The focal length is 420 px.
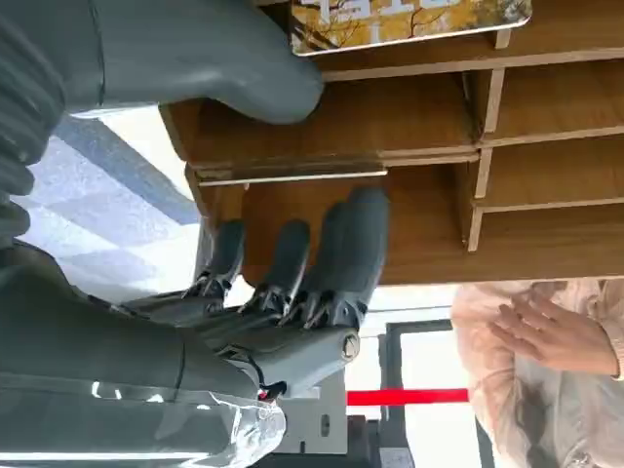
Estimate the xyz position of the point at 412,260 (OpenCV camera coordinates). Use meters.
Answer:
(0.041, 0.011, 0.172)

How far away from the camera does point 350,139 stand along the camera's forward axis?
143 mm

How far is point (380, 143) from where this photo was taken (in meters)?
0.14

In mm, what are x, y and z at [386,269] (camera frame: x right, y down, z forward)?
(30, 15, 172)

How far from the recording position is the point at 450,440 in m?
3.13

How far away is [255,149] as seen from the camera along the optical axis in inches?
5.75

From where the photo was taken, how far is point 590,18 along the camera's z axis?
118 mm

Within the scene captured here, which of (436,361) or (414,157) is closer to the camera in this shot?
(414,157)

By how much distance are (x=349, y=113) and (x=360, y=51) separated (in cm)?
2.7

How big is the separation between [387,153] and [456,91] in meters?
0.04

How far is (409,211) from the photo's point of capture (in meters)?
0.18

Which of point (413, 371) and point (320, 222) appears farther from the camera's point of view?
point (413, 371)

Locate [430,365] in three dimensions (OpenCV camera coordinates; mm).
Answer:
(913, 1011, 3229)

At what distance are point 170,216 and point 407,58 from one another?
6.146 ft

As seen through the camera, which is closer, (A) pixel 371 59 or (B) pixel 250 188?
(A) pixel 371 59

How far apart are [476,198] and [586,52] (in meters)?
0.05

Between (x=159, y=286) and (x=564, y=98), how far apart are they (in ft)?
9.55

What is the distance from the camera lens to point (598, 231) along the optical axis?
16.5 centimetres

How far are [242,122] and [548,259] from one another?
128mm

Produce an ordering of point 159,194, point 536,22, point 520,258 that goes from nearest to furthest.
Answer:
1. point 536,22
2. point 520,258
3. point 159,194

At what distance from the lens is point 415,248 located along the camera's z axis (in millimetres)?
175

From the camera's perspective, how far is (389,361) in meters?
3.28

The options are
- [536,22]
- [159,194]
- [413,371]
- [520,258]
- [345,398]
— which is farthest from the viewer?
[413,371]
